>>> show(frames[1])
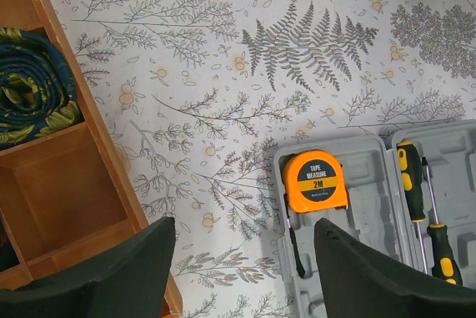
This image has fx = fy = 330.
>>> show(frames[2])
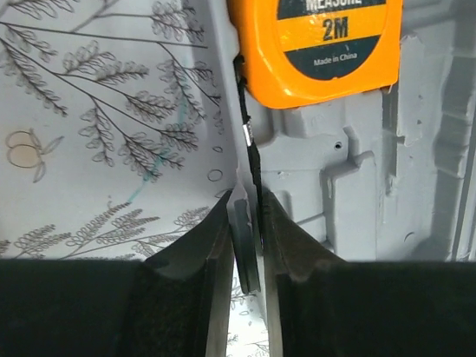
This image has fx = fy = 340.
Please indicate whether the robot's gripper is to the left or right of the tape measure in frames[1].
Left
